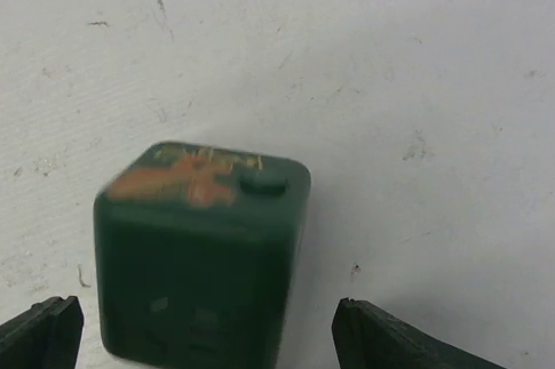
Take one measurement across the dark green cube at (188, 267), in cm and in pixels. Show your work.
Real span ≈ 7.5 cm
Edge pixels: (168, 368), (212, 148)
Apparent span = √((212 - 168)² + (368 - 148)²) = 224 px
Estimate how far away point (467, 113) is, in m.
0.197
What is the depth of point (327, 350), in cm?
19.2
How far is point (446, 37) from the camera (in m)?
0.203
